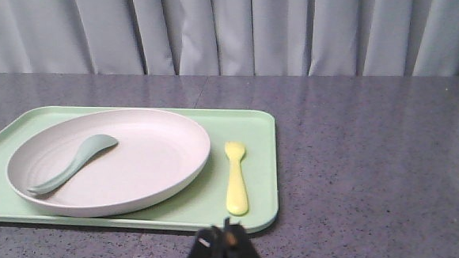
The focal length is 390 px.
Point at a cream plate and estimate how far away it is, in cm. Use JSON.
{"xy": [161, 152], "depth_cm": 49.3}
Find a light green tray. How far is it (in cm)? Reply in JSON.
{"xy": [198, 207], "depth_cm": 39.7}
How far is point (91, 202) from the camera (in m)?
0.406
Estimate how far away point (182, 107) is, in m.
0.639
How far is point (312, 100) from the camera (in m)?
0.641
